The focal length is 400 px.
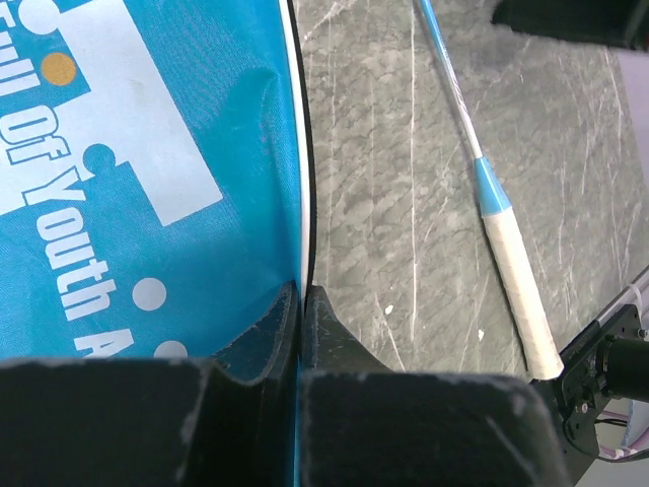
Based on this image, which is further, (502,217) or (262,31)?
(502,217)

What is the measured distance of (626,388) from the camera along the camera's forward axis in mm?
407

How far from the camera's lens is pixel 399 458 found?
0.03 m

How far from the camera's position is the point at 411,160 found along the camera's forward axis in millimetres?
306

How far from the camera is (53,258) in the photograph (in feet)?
0.46

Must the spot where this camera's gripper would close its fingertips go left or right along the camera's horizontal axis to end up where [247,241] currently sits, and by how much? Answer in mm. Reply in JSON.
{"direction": "left", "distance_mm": 22}

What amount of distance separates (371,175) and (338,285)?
0.275 feet

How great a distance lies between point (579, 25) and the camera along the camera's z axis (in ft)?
0.69

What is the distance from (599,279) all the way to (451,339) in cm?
26.9

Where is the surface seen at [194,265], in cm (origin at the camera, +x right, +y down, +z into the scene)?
(-4.8, 0.7, 14.8)

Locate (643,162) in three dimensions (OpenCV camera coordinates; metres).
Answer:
(0.458, -0.119, 0.561)

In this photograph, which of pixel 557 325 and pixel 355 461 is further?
pixel 557 325

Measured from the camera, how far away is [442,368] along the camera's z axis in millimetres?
309

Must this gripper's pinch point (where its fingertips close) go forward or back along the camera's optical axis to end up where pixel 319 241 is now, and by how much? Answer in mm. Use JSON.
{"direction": "forward", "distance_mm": 107}

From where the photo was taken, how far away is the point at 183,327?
0.15 metres

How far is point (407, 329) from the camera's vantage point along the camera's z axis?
29.2cm

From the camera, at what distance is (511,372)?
35.8cm

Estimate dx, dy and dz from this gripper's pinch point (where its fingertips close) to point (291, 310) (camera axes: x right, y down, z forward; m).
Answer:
(-0.003, 0.001, -0.037)

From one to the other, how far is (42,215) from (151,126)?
0.163 ft

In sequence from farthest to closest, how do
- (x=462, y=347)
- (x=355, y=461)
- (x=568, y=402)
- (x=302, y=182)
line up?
1. (x=568, y=402)
2. (x=462, y=347)
3. (x=302, y=182)
4. (x=355, y=461)

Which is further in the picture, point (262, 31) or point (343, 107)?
point (343, 107)

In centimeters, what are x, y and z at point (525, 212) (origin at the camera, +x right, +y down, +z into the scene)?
(19.9, -3.3, 38.8)

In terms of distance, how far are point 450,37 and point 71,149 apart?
0.32m

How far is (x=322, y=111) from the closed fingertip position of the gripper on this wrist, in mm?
158

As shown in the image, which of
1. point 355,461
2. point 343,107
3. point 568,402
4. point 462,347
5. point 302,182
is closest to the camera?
point 355,461

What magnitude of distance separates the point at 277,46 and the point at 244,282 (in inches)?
3.40

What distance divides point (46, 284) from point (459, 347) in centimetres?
28.6
